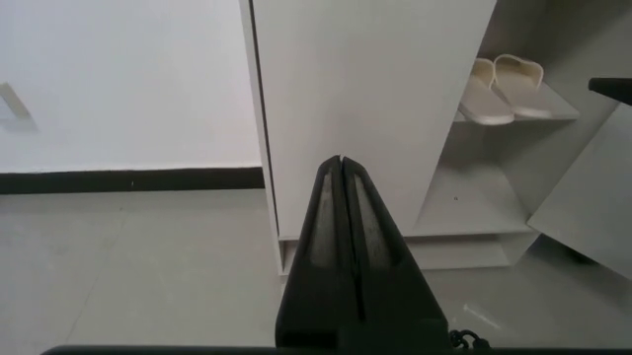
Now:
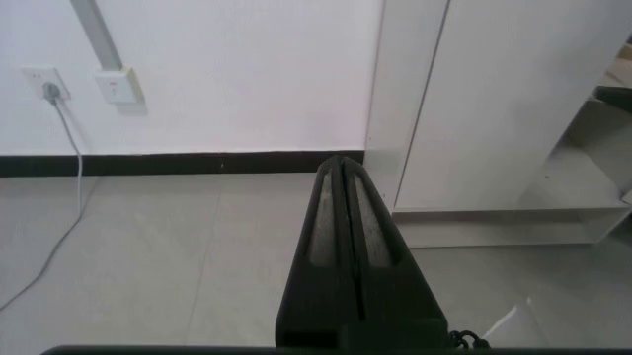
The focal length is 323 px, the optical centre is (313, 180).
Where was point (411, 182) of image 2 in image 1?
[280, 208]
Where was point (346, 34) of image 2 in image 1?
[228, 46]
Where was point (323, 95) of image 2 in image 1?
[219, 110]
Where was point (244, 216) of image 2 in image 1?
[142, 237]
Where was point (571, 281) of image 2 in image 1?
[481, 310]
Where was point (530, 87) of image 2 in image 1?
[378, 107]
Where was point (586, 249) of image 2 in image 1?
[505, 274]
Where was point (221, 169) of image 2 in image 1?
[128, 186]
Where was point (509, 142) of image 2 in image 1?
[376, 166]
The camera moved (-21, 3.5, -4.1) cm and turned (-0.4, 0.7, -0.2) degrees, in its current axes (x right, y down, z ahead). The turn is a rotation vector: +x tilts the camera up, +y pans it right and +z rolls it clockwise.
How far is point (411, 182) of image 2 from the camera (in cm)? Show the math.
In image 1: (280, 208)
Lens distortion: small
With the camera's turn undone = (280, 208) rotated by (0.4, -0.7, 0.2) degrees = (276, 206)
Shift in x = 276 - 411 = -135 px
Pixels from centre = 276 - 313 = -37 px
Depth = (focal length * move right - pixels from centre * move ahead) / shift = (323 * (-21) - (-37) * (-4.1)) / (-135) = (-6783 - 151.7) / (-135) = -6934.7 / (-135) = 51.4 cm
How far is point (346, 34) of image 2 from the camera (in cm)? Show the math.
In image 1: (228, 46)
Lens distortion: small
With the camera's turn undone = (228, 46) rotated by (0.4, -0.7, 0.2) degrees = (224, 43)
Shift in x = 224 - 346 = -122 px
Pixels from centre = 224 - 313 = -89 px
Depth = (focal length * move right - pixels from centre * move ahead) / shift = (323 * (-21) - (-89) * (-4.1)) / (-122) = (-6783 - 364.9) / (-122) = -7147.9 / (-122) = 58.6 cm
